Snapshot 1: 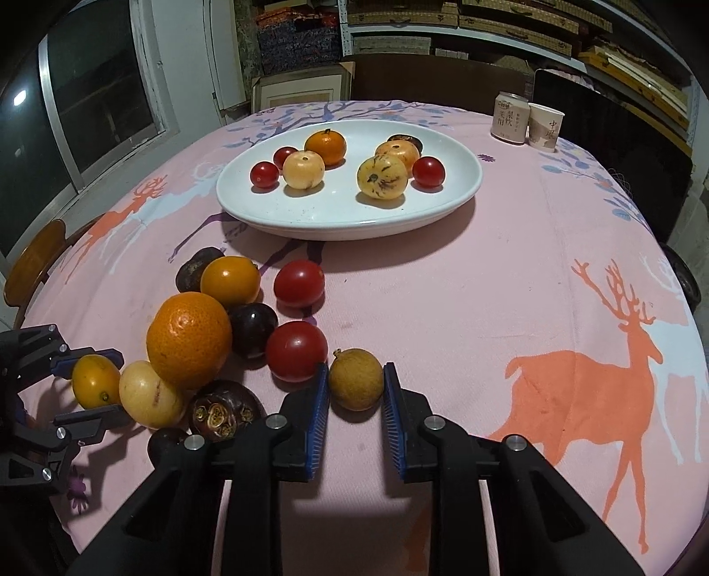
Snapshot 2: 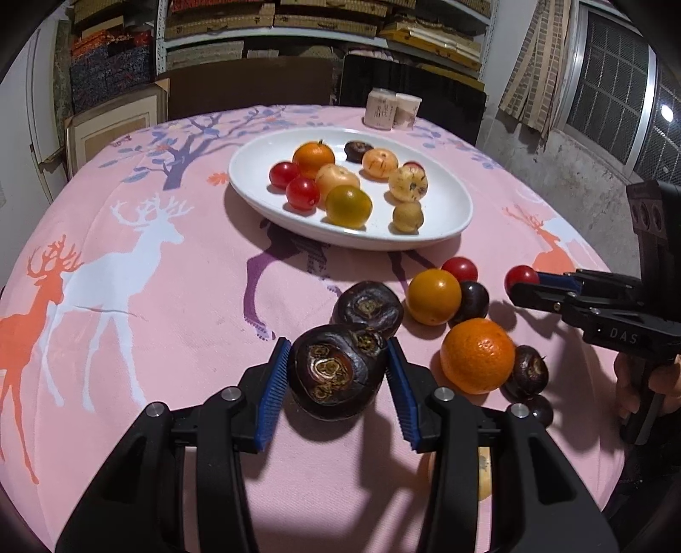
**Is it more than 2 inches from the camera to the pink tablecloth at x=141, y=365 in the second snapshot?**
yep

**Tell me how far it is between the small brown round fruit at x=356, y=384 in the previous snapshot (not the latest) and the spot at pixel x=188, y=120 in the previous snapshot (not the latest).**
about 63.5 inches

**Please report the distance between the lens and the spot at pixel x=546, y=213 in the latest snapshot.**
about 13.7 inches

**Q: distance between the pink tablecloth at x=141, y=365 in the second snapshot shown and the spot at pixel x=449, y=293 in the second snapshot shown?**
about 7.6 inches

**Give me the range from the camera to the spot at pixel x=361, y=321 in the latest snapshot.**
about 5.7 inches

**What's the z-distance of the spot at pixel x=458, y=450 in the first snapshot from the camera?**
about 2.6 inches

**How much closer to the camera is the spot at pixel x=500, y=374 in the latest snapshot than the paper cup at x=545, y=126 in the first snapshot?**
7.8 inches

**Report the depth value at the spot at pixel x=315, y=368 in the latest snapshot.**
about 4.0 inches

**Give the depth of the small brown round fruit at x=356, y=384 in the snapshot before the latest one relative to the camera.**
about 4.3 inches

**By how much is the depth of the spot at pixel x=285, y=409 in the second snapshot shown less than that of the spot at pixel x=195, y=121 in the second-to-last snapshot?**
36.2 inches

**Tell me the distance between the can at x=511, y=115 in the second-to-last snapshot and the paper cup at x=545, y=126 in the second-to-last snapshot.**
about 2.7 inches

